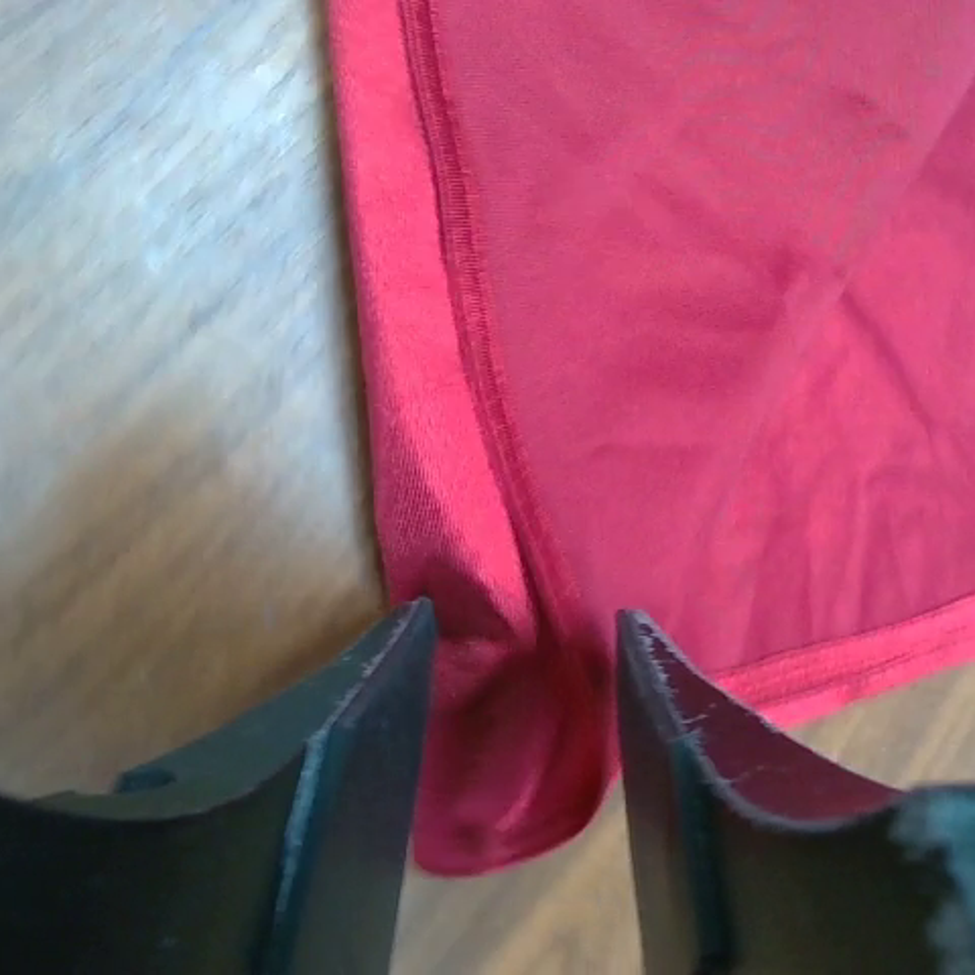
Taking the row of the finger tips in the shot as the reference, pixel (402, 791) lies below it.
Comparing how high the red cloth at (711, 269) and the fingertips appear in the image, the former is higher.
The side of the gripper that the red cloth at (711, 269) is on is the right.
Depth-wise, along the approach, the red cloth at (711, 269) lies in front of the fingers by 8 cm.
